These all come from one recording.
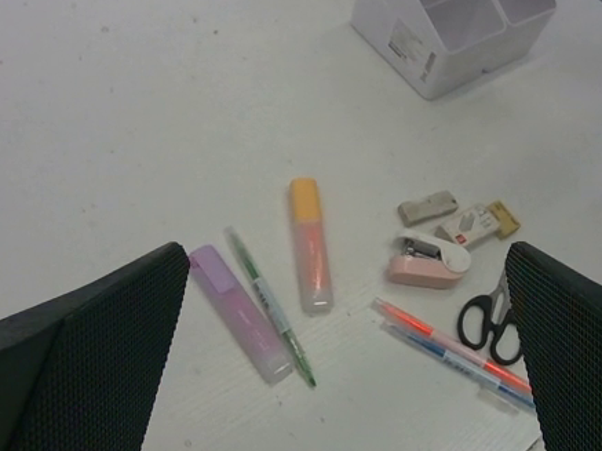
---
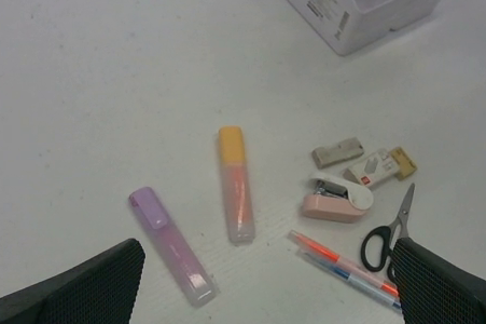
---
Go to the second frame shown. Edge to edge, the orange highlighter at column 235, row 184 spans 2.6 cm.
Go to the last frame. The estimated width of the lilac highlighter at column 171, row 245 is 2.5 cm.
